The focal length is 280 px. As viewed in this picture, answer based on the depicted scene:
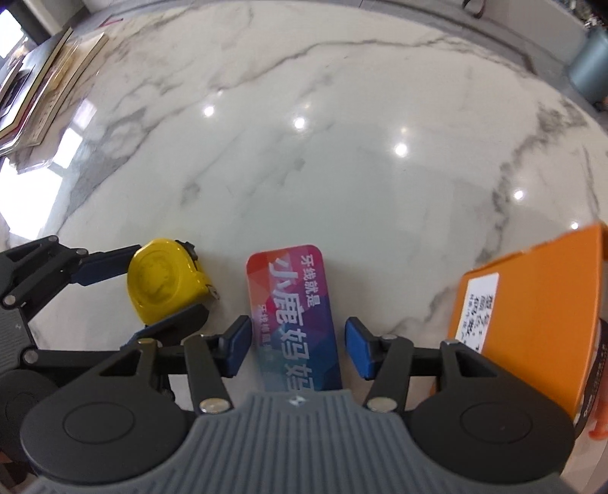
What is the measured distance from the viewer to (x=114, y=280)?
19.7cm

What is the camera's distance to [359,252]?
0.187 m

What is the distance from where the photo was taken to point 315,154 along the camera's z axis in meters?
0.205

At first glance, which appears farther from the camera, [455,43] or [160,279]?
[455,43]

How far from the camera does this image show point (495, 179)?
19.0 centimetres

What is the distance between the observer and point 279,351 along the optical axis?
0.129m

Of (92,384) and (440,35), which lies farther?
(440,35)

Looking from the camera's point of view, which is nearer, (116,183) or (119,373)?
(119,373)

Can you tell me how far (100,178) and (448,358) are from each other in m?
0.299

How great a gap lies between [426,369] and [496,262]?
0.076 m

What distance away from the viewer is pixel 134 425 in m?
0.044

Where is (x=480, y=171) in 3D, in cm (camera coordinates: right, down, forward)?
(14.9, -7.0, 19.2)

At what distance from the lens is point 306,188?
19.9cm

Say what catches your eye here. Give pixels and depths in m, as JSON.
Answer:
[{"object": "flat tin", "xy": [294, 315], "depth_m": 0.132}]

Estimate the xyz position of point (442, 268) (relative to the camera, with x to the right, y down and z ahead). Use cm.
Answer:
(10.0, 0.8, 18.0)

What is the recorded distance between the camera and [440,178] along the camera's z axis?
193mm

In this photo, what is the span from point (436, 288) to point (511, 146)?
16.3 cm

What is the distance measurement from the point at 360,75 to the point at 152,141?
201 mm
